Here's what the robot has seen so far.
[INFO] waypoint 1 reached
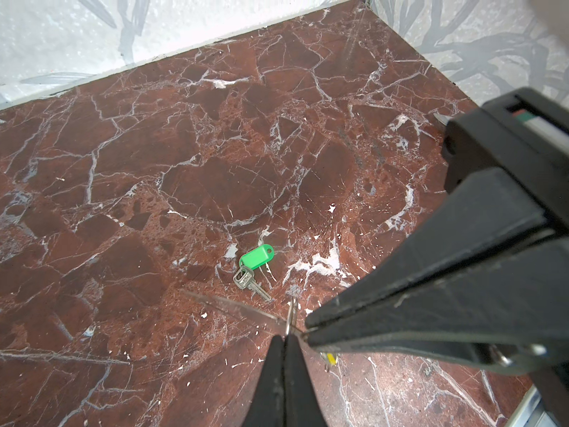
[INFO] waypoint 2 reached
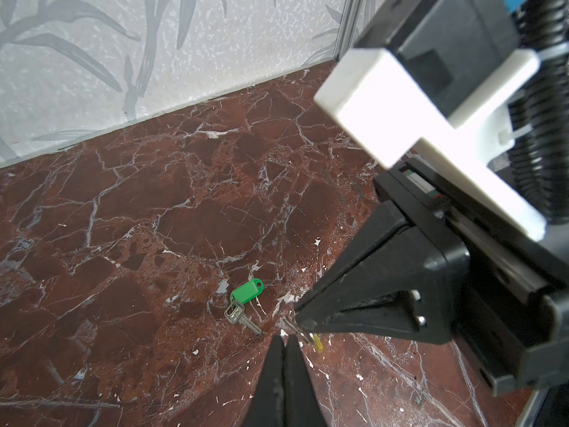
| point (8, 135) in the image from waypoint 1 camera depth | 35 centimeters |
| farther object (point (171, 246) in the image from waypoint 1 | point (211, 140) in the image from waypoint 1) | Point (211, 140) in the image from waypoint 1 |
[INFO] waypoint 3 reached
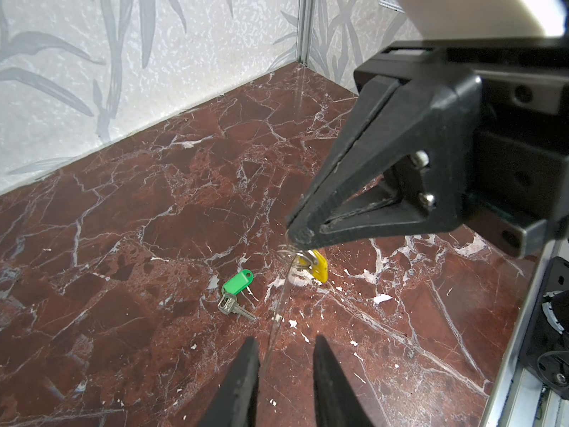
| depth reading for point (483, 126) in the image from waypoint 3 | 9 centimeters |
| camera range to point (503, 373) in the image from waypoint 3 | 30 centimeters |
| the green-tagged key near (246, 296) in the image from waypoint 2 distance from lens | 33 centimeters |
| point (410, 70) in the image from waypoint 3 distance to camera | 10 centimeters |
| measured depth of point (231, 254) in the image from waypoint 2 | 36 centimeters |
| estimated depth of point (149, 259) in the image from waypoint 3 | 36 centimeters |
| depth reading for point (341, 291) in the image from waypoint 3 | 35 centimeters |
